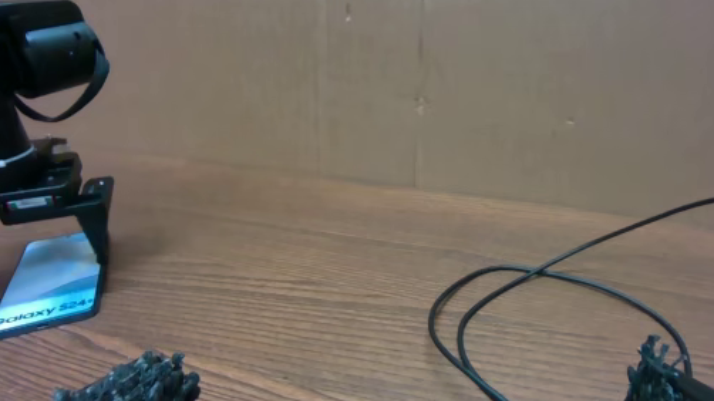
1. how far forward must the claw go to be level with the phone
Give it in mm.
264 millimetres
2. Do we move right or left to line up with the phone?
left
